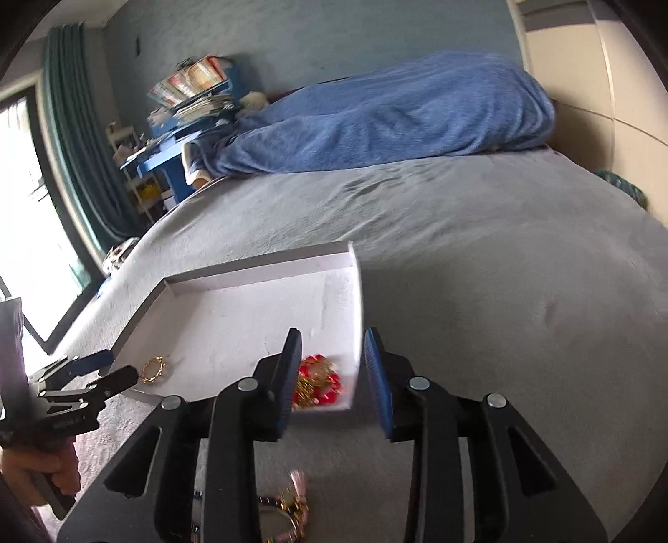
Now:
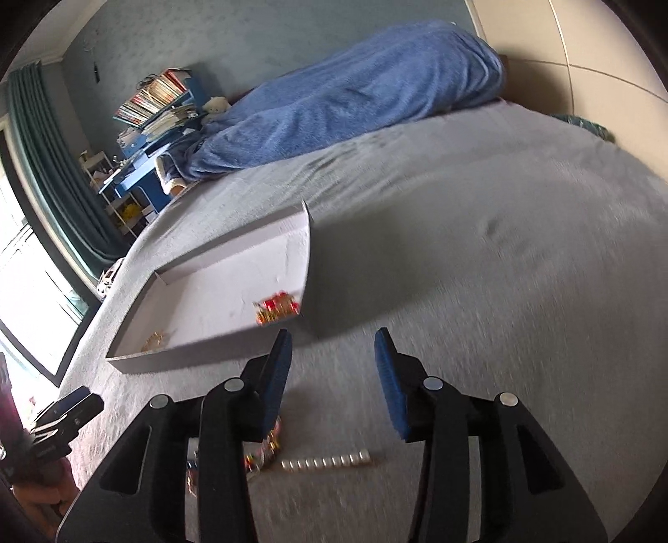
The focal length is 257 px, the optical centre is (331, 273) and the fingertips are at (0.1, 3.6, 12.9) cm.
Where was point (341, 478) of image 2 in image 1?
out of view
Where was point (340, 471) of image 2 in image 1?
out of view
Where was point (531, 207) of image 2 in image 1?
[586, 290]
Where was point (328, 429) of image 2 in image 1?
[360, 524]
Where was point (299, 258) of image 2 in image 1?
[339, 310]
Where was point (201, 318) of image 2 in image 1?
[213, 354]
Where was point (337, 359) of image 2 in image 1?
[379, 450]
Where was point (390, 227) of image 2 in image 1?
[444, 287]
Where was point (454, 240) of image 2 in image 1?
[513, 319]
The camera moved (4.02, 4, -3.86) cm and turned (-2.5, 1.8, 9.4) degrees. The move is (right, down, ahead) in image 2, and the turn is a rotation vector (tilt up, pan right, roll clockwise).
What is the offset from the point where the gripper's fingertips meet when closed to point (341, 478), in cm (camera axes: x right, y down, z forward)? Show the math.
In image 1: out of view, so can't triangulate
Estimated depth ~ 11.3 cm
Right of the camera ~ 0.6 cm
Down from the camera ~ 11.8 cm
From the fingertips = (right, down, depth) - fingertips = (0.6, 11.8, 11.3) - (0.1, 3.6, 12.9) = (0.5, 8.2, -1.6) cm
Between the fingers? no
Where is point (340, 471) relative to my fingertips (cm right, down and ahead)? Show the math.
In image 1: out of view, so can't triangulate
Estimated depth ~ 11.7 cm
Right of the camera ~ 0.5 cm
Down from the camera ~ 11.6 cm
From the fingertips = (right, down, depth) - fingertips = (0.5, 11.6, 11.7) - (0.1, 3.6, 12.9) = (0.4, 8.0, -1.2) cm
Between the fingers? no
